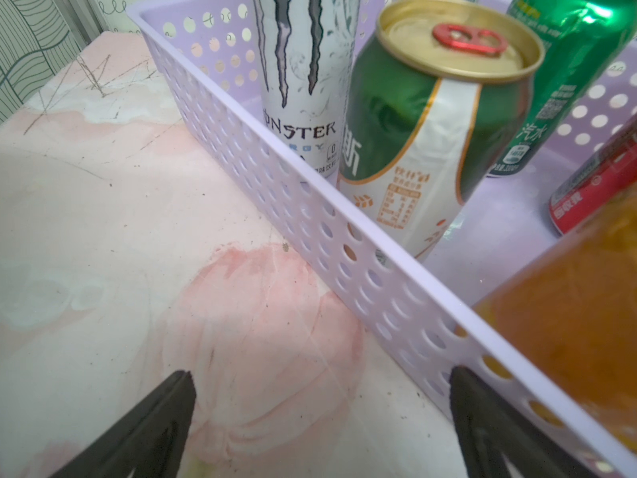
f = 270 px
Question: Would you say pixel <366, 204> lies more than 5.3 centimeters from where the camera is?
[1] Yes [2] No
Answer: 1

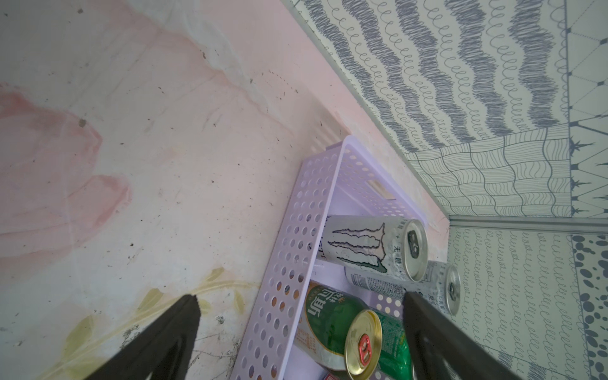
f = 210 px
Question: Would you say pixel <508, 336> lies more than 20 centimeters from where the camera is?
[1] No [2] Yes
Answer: 2

